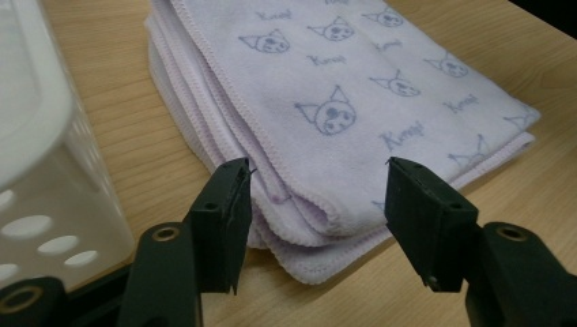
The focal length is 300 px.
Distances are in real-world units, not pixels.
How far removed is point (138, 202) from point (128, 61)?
0.337 feet

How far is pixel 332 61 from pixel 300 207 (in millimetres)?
95

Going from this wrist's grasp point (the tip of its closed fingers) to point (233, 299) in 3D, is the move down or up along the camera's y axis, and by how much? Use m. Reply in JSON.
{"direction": "down", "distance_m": 0.047}

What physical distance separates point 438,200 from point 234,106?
102mm

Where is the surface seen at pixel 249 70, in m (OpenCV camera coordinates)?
(-0.020, -0.049, 0.153)

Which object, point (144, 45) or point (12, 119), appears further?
point (144, 45)

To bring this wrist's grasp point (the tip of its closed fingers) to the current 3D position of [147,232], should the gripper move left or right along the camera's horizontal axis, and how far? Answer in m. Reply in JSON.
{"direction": "left", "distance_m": 0.042}

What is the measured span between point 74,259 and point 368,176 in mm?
114

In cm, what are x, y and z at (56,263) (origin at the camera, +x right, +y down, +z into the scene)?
(-7.3, 3.1, 9.2)

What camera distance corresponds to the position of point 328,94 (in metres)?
0.150

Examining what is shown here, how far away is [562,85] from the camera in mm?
245

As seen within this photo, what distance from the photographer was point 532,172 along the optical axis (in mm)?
183

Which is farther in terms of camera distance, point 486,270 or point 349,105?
point 349,105

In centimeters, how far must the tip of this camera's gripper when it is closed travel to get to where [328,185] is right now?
1.1

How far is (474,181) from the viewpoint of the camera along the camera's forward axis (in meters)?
0.172

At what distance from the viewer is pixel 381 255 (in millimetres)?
138

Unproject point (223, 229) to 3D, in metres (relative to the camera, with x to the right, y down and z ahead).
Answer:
(-0.016, 0.016, 0.071)

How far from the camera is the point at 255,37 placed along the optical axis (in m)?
0.171

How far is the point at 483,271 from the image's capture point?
0.214 ft

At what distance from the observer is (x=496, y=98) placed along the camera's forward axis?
6.94 inches

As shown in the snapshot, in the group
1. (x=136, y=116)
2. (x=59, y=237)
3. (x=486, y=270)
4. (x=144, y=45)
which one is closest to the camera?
(x=486, y=270)

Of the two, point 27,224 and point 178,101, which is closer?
point 27,224

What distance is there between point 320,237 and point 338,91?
0.254 ft

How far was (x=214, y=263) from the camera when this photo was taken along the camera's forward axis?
0.072m

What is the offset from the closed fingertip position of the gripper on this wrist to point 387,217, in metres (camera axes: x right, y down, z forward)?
(0.030, 0.014, 0.004)

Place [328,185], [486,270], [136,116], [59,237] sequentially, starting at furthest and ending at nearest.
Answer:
[136,116], [328,185], [59,237], [486,270]
